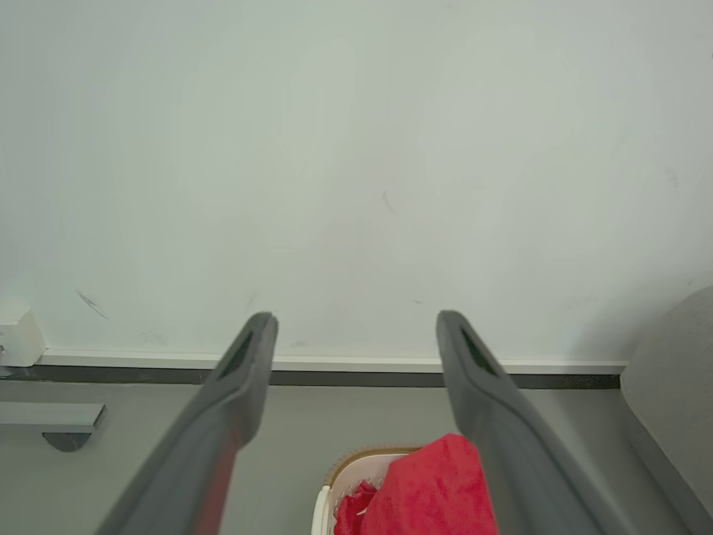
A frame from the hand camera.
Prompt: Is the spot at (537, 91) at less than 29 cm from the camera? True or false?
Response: false

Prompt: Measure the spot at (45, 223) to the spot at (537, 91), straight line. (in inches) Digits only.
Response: 28.4

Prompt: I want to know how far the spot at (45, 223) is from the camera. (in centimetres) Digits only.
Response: 57.3

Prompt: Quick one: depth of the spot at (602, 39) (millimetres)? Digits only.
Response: 508

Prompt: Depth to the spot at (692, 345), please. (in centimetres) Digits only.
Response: 53.4

